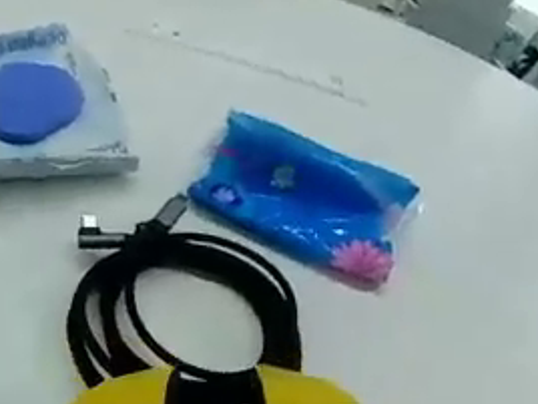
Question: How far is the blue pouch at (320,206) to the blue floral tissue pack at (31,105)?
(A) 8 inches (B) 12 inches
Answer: A

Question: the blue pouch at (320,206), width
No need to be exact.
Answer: 3 inches.

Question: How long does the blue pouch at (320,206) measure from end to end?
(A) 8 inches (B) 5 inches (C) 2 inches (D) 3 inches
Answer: B

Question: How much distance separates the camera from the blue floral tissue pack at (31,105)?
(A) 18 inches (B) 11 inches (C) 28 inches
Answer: B

